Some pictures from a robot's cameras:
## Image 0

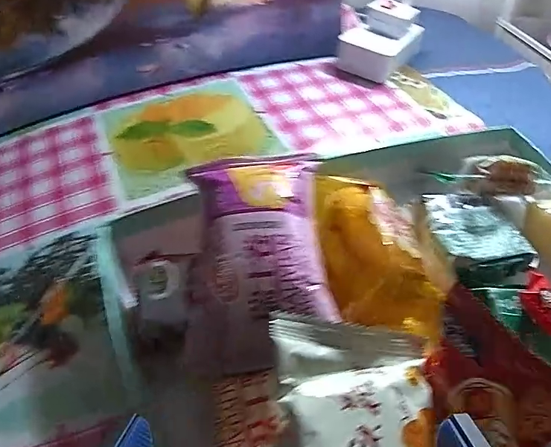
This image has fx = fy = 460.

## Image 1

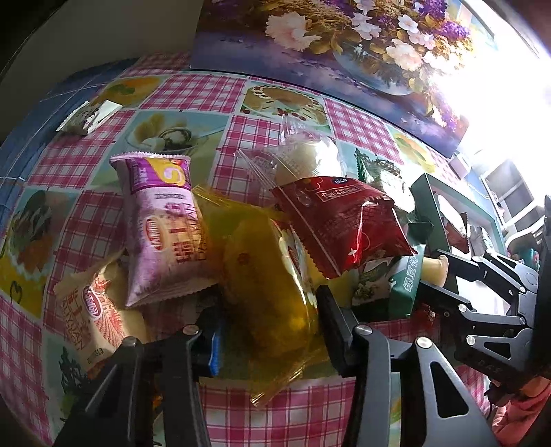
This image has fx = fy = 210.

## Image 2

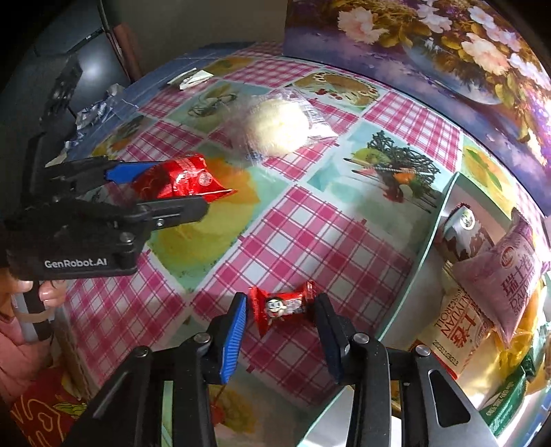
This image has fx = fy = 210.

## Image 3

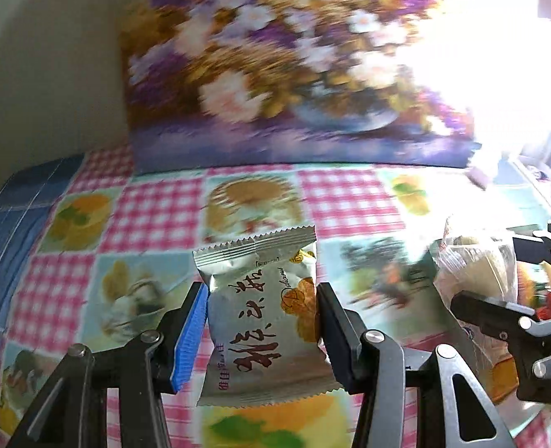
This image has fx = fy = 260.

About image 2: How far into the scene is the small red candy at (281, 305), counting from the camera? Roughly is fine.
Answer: Approx. 11 cm.
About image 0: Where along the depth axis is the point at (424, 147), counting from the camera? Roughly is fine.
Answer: Approx. 29 cm.
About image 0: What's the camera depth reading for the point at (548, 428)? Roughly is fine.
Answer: Approx. 13 cm.
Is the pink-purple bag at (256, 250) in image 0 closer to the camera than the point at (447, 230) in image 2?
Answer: No.
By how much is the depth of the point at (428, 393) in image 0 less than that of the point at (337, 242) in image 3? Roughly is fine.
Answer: 11 cm.
